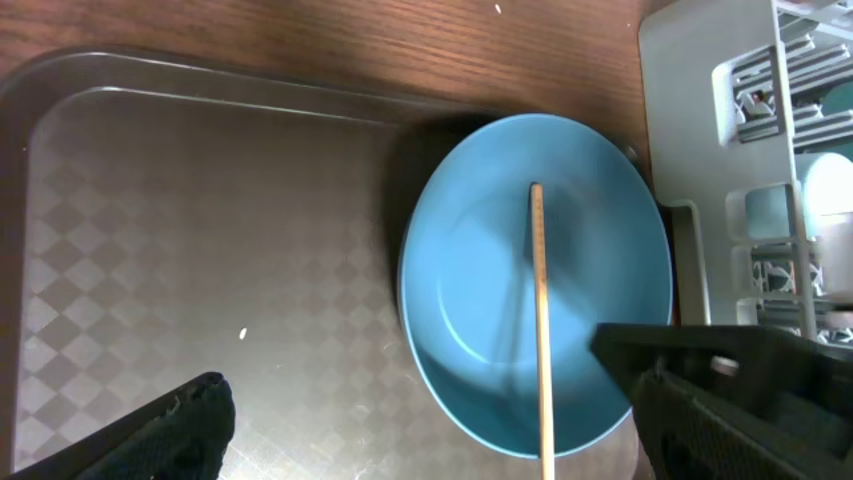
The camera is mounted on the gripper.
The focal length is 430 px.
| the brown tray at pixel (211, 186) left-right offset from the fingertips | 12 cm to the left |
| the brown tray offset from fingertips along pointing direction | 15 cm |
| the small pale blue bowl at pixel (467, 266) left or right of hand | right |
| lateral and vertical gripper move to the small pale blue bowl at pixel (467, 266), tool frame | 2 cm to the right / 7 cm down |
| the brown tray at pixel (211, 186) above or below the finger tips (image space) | above |
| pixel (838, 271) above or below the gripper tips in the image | above |
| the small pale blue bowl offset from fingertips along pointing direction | 18 cm |
